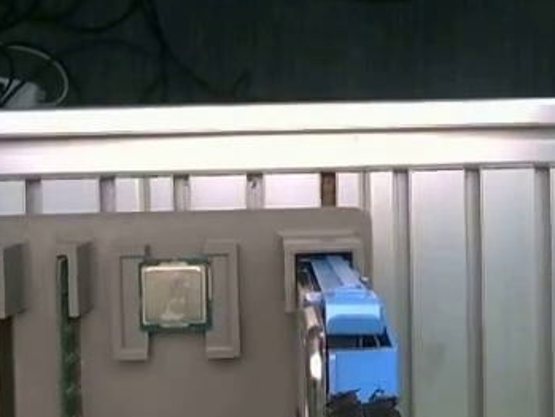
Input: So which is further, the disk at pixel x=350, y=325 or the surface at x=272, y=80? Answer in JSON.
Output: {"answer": "surface at x=272, y=80"}
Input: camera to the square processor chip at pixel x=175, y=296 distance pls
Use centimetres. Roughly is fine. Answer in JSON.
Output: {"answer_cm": 33}
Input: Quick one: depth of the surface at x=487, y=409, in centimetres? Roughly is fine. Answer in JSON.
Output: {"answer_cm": 35}
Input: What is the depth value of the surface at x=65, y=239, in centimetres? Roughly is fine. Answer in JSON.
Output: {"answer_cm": 34}
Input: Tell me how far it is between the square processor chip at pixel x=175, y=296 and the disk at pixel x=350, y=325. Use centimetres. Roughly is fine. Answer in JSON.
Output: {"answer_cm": 16}
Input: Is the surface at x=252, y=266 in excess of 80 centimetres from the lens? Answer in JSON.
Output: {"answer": false}
